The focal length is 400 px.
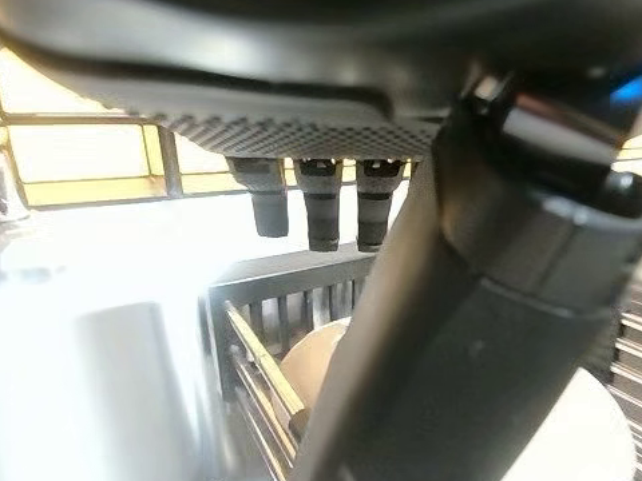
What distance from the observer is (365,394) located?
0.194 feet

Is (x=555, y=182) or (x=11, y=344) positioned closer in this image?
(x=555, y=182)

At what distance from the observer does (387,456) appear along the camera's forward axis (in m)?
0.059

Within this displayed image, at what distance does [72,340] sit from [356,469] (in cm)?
28.9

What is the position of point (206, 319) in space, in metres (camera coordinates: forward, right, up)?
(0.325, -0.087, -0.062)

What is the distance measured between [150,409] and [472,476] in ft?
1.093

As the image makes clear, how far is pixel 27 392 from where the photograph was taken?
289 millimetres

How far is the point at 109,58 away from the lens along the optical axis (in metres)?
0.053

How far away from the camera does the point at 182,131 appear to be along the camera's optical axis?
0.075m

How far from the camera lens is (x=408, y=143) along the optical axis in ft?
0.241

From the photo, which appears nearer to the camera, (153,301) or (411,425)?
(411,425)

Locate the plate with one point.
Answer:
[569,456]

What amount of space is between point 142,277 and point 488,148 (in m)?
0.296

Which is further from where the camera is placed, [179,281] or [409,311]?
[179,281]

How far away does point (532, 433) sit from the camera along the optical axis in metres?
0.056

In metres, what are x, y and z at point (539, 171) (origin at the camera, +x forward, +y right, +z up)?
(0.050, 0.028, 0.009)

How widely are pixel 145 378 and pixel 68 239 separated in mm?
115

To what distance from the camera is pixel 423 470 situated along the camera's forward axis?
0.189 ft
